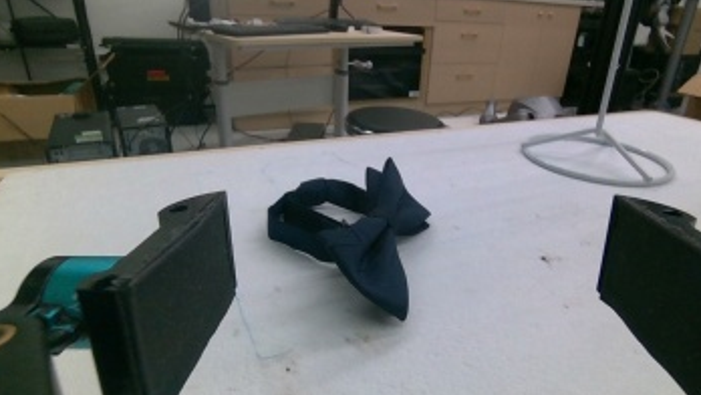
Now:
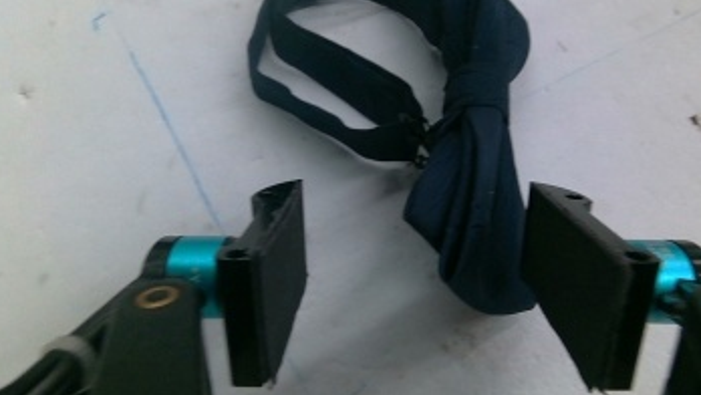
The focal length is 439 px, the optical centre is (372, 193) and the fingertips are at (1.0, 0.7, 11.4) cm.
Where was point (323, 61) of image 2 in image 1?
[305, 219]
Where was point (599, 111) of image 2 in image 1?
[476, 252]
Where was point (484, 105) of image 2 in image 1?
[376, 217]
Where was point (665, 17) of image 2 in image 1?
[529, 218]
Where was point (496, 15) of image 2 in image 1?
[392, 191]
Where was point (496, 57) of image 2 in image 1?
[389, 203]
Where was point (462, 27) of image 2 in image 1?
[376, 198]
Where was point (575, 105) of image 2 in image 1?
[459, 249]
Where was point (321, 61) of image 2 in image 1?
[304, 219]
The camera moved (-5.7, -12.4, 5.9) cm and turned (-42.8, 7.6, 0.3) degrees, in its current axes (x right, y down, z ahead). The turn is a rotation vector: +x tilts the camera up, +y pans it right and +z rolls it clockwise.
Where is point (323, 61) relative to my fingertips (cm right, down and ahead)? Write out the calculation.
In image 1: (305, 219)
Lens distortion: small
Corrected for the turn = (305, 219) rotated by (42.8, -7.6, -0.3) degrees = (210, -174)
Shift in y = -174 - 61 = -235 px
Pixels from centre = -174 - 193 = -367 px
Depth = (focal length * move down - pixels from centre * move ahead) / shift = (439 * (-12.4) - (-367) * 5.9) / (-235) = (-5443.6 - (-2165.3)) / (-235) = -3278.3 / (-235) = 14.0 cm
Right of the camera = (x - centre x) * depth / focal length = (323 - 372) * 14.0 / 439 = -1.6 cm
Down from the camera = (y - centre y) * depth / focal length = (61 - 193) * 14.0 / 439 = -4.2 cm
From the fingertips = (right, down, depth) - fingertips = (-1.6, -4.2, 14.0) - (1.0, 0.7, 11.4) = (-2.6, -4.9, 2.6) cm
Between the fingers? no
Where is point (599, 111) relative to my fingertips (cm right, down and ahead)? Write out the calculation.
In image 1: (476, 252)
Lens distortion: small
Corrected for the turn = (476, 252) rotated by (42.8, -7.6, -0.3) degrees = (428, -114)
Shift in y = -114 - 111 = -225 px
Pixels from centre = -114 - 193 = -307 px
Depth = (focal length * move down - pixels from centre * move ahead) / shift = (439 * (-12.4) - (-307) * 5.9) / (-225) = (-5443.6 - (-1811.3)) / (-225) = -3632.3 / (-225) = 16.1 cm
Right of the camera = (x - centre x) * depth / focal length = (599 - 372) * 16.1 / 439 = 8.3 cm
Down from the camera = (y - centre y) * depth / focal length = (111 - 193) * 16.1 / 439 = -3.0 cm
From the fingertips = (right, down, depth) - fingertips = (8.3, -3.0, 16.1) - (1.0, 0.7, 11.4) = (7.3, -3.7, 4.7) cm
Between the fingers? no
